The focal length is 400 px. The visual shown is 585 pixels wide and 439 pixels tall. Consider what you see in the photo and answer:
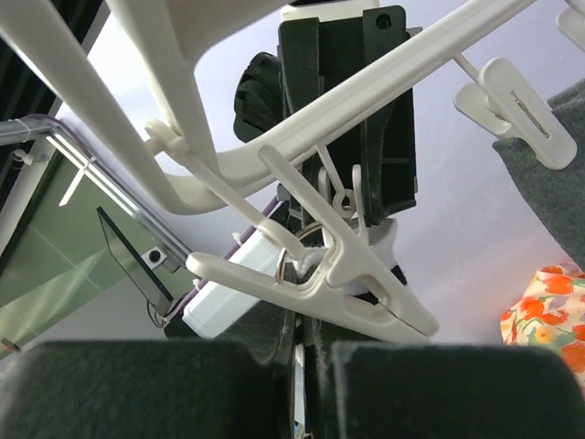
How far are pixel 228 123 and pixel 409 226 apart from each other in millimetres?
373

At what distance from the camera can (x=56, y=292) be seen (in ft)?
10.23

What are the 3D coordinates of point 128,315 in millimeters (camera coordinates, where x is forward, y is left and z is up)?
(2370, 977, -575)

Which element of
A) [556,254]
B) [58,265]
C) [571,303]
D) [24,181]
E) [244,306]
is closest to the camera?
[244,306]

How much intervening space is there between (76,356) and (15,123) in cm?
89.7

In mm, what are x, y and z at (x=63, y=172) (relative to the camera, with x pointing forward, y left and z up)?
(2676, 1531, 316)

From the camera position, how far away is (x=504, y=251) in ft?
2.14

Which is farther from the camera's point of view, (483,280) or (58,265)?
(58,265)

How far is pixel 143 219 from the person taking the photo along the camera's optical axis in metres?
0.83

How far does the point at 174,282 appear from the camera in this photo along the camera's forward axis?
0.84 meters

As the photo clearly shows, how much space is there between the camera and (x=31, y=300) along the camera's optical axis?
321.5cm

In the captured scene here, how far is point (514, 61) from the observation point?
550 millimetres

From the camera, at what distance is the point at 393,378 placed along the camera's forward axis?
1.24 inches

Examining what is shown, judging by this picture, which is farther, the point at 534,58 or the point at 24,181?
the point at 24,181

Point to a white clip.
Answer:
(342, 283)

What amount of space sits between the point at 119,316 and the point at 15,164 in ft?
4.16

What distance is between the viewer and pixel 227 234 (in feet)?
2.64

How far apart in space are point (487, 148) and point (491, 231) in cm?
14.0
